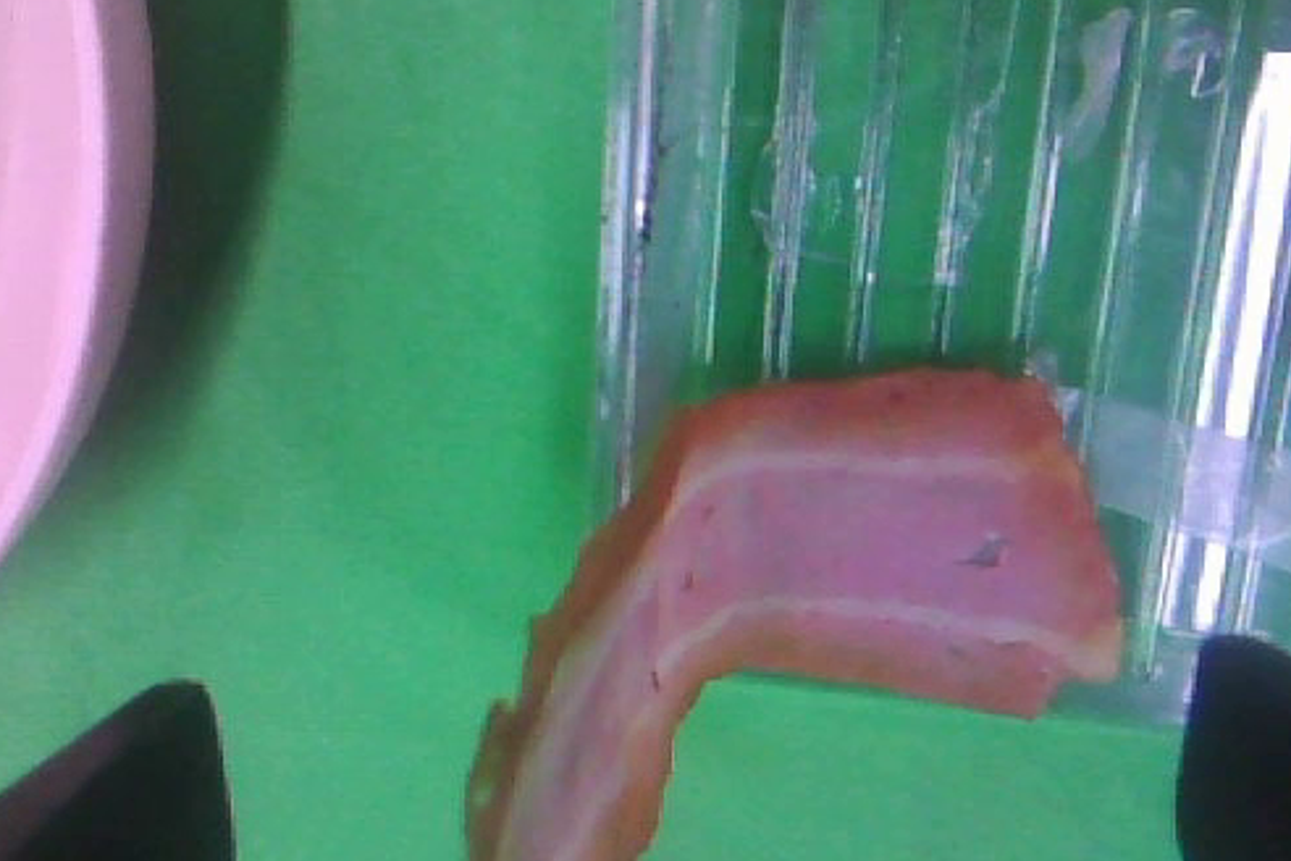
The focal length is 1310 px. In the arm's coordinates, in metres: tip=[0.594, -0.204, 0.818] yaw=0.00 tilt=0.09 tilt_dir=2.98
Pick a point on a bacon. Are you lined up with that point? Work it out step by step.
Bacon: at (861, 568)
Where the gripper would land: (708, 520)
Error right in the image: about 0.021 m
Error up in the image: about -0.012 m
Image right, in the arm's axes = (cos(yaw), sin(yaw)) = (cos(0.00), sin(0.00)) = (1.000, 0.000)
Image up, in the arm's axes = (-sin(yaw), cos(yaw)) = (0.000, 1.000)
Move = error right * image right + error up * image up = 0.021 * (1.000, 0.000) + (-0.012) * (0.000, 1.000) = (0.021, -0.012) m
New position = tip + move = (0.594, -0.204) + (0.021, -0.012) = (0.615, -0.216) m
Distance to move = sqrt(0.021^2 + (-0.012)^2) = 0.024 m
Lined up (within 0.02 m)? 0.024 >= 0.02, so no
